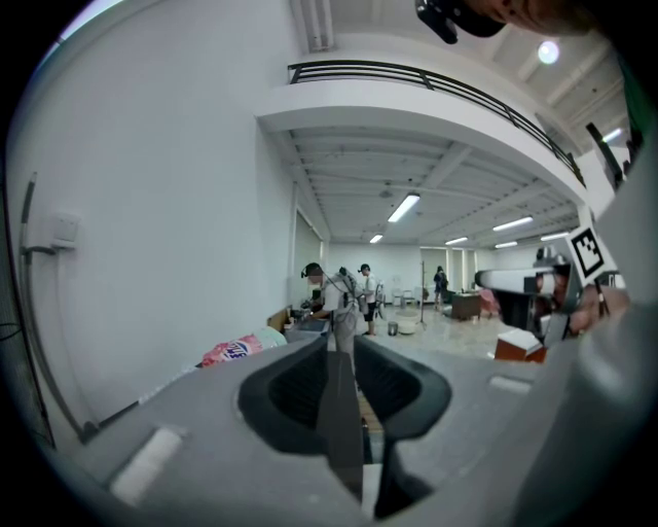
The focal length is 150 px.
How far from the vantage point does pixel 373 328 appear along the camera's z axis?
9.796ft

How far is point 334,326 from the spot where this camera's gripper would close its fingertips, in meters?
1.894

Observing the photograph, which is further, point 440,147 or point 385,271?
point 385,271

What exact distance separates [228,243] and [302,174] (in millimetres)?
1650

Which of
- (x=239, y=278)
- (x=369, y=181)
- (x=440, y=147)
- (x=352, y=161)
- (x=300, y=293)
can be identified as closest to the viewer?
(x=239, y=278)

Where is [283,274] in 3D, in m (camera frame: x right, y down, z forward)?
(-0.604, 0.179, 1.776)

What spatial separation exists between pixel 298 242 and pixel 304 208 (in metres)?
0.684

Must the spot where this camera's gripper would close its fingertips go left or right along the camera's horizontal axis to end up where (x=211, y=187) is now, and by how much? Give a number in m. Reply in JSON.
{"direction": "left", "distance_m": 0.676}

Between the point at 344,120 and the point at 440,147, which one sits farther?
the point at 440,147

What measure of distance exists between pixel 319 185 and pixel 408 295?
400.8cm

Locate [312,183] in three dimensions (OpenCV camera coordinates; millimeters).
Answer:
(-372, -1262, 2422)

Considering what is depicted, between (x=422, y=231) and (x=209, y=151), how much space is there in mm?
5284

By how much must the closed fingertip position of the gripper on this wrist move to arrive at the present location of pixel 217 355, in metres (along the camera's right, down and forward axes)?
(-0.390, 0.263, 0.277)

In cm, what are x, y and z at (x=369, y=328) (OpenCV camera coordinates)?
(72.6, 143.5, 298.8)

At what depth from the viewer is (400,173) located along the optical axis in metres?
2.039

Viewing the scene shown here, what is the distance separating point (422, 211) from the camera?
3299 millimetres

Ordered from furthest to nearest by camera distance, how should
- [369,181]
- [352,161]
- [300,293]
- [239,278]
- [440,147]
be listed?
[300,293] → [369,181] → [352,161] → [440,147] → [239,278]

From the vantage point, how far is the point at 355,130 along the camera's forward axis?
1.359 m

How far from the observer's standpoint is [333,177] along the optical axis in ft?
7.318

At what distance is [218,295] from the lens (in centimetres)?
76.2

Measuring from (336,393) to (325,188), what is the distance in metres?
2.783

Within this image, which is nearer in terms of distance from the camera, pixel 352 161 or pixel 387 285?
pixel 352 161

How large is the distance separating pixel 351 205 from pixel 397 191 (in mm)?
1044

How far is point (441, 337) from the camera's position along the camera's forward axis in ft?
9.008

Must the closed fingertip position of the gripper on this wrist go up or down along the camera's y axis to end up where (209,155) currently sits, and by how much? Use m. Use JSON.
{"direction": "up", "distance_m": 0.609}

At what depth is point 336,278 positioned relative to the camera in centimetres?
181.4

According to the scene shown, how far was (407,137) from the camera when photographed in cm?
136.1
